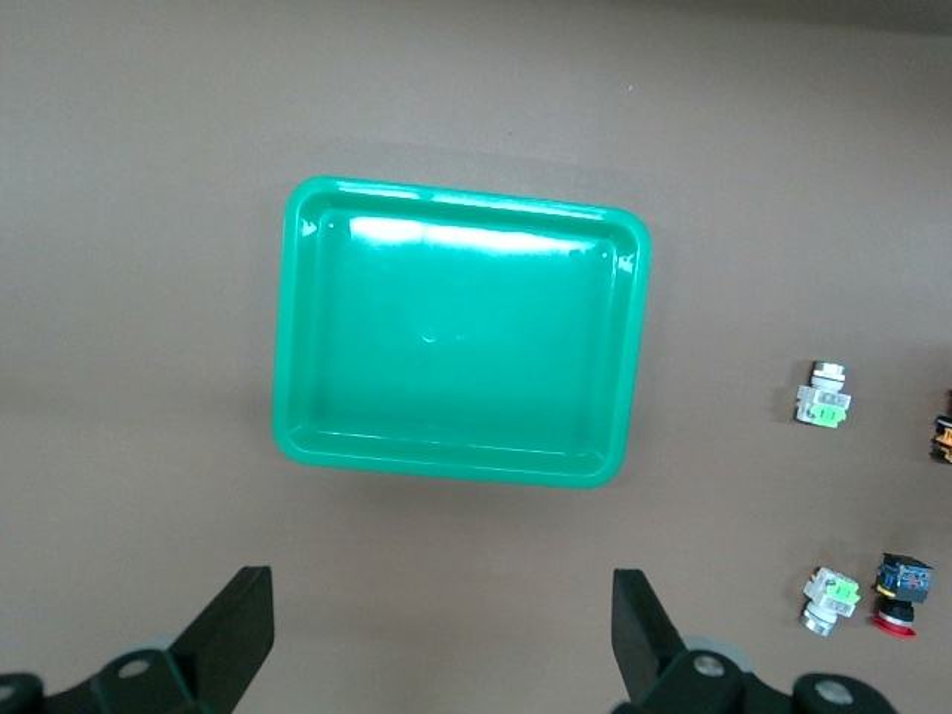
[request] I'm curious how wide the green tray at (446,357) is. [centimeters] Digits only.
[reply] 33.3
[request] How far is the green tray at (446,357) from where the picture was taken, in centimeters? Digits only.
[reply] 56.0
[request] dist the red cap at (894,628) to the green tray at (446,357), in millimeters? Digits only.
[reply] 542
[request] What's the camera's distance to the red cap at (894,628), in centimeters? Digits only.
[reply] 59.4
